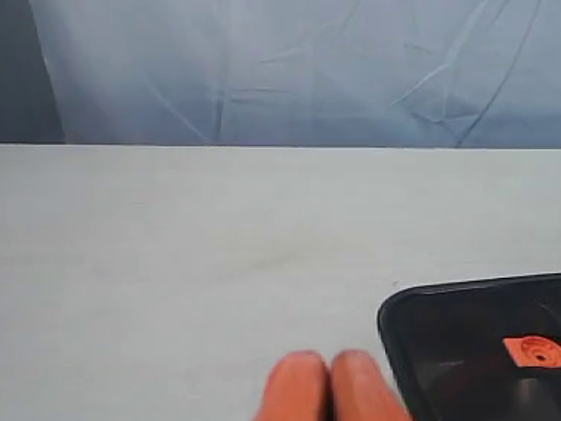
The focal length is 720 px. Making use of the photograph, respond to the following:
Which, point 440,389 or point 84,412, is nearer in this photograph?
point 440,389

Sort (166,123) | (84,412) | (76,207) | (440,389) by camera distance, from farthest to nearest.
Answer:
(166,123), (76,207), (84,412), (440,389)

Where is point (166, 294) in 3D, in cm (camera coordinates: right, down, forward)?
(-9.3, 6.8, 59.6)

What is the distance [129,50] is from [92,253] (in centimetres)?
28.1

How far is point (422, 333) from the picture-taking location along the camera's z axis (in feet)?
1.473

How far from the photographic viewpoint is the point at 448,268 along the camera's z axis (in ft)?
2.027

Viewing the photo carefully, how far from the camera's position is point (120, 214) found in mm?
695

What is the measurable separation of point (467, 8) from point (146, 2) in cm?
34.1

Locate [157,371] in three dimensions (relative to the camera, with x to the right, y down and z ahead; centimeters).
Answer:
(-8.8, 11.5, 52.6)

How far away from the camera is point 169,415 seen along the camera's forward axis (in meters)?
0.493

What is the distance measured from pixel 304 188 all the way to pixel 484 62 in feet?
0.838

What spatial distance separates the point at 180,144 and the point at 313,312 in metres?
0.381

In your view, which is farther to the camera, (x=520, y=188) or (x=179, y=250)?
(x=520, y=188)

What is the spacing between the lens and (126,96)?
85.8 centimetres

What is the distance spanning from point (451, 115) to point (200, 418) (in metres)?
0.491

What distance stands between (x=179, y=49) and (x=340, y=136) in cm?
20.8

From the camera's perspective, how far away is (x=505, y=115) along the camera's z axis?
831 millimetres

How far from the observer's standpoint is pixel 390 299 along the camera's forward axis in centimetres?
48.4

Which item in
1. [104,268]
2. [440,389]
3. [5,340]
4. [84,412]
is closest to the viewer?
[440,389]

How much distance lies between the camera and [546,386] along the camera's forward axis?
40.6cm

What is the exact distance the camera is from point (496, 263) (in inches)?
24.50

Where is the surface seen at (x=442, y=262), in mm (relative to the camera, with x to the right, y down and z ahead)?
(140, 45, 624)

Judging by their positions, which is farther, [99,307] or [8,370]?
[99,307]
